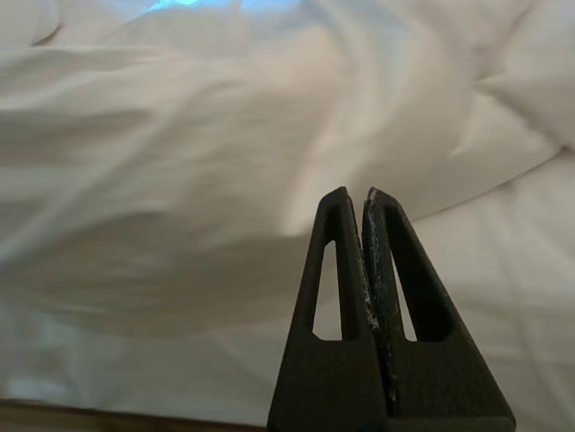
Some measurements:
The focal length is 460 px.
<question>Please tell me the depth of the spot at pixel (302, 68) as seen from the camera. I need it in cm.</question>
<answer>Roughly 27.1 cm</answer>
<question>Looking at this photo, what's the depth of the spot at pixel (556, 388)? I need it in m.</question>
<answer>Roughly 0.380 m</answer>
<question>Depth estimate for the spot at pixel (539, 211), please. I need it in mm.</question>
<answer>Roughly 391 mm</answer>
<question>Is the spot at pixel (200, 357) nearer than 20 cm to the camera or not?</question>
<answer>No</answer>
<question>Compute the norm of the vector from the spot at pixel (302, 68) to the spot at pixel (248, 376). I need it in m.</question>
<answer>Roughly 0.315 m</answer>
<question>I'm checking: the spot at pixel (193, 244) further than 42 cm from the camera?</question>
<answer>No</answer>
